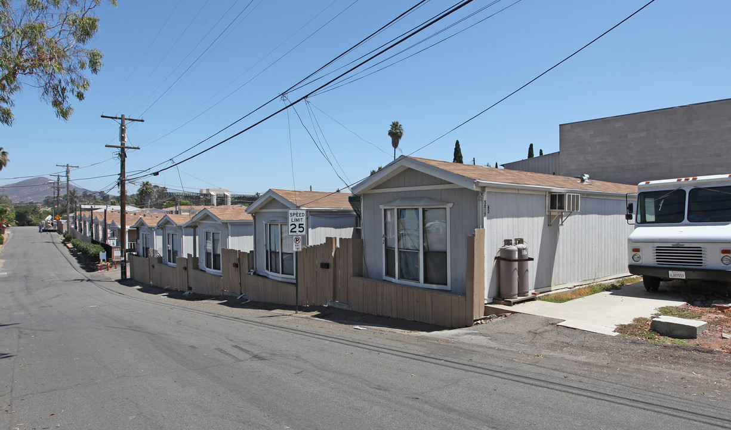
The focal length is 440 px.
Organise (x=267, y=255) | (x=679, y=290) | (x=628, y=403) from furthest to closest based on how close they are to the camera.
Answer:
(x=267, y=255) > (x=679, y=290) > (x=628, y=403)

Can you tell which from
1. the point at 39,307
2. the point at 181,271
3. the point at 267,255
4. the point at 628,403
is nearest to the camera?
the point at 628,403

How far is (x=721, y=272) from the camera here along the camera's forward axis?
29.8ft

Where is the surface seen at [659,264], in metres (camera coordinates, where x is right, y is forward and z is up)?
(6.64, 10.02, -1.11)

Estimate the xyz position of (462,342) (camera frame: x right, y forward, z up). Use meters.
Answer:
(1.65, 7.55, -2.17)

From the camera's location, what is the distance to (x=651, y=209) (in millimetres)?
11172

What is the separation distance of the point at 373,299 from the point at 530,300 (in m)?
3.65

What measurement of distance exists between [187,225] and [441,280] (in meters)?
17.1

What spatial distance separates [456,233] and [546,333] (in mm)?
2749

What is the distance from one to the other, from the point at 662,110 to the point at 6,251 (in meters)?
67.0

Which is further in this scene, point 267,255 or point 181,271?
point 181,271

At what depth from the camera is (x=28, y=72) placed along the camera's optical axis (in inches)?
363

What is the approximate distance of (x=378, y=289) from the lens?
10.8 meters

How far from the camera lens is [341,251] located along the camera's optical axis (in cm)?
1193

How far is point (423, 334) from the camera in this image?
338 inches

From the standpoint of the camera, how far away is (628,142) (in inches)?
973

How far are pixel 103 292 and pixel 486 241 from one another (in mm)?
24370

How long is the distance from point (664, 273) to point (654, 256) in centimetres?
42

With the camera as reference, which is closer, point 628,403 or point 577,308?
point 628,403

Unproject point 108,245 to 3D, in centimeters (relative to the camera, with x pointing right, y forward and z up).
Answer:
(-2627, 4534, -315)

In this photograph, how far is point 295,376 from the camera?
5.99 metres

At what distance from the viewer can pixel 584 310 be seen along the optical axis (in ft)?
29.6
